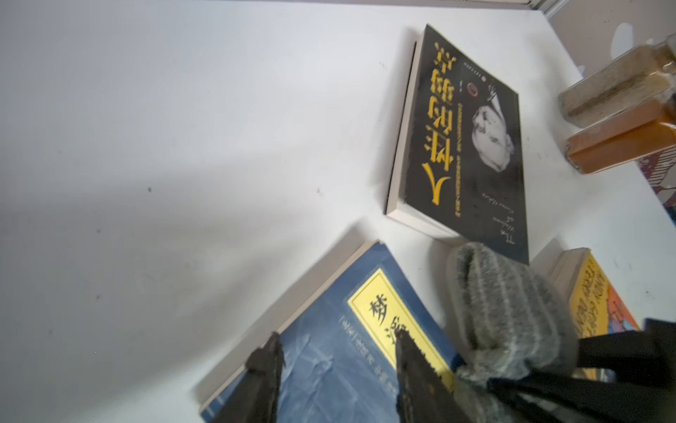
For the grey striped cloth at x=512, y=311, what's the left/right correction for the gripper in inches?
right 4.7

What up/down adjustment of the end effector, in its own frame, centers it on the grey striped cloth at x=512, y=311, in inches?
down 1.7

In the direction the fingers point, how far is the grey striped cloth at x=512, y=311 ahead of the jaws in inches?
2.0

